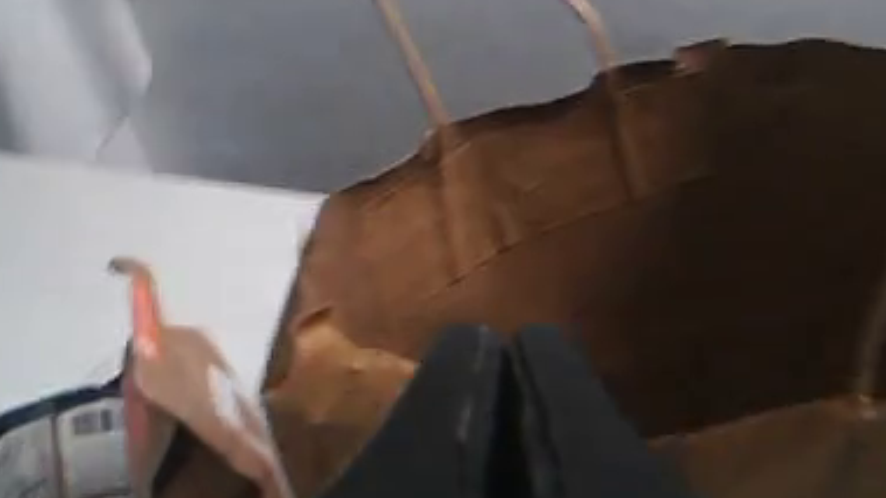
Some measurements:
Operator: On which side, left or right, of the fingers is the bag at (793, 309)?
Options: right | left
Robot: right
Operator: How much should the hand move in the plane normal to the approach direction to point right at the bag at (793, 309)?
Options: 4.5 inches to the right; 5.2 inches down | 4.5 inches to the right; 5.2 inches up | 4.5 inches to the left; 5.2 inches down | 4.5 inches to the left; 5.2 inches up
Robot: 4.5 inches to the right; 5.2 inches down
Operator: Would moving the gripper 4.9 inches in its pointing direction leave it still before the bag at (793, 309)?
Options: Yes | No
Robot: Yes
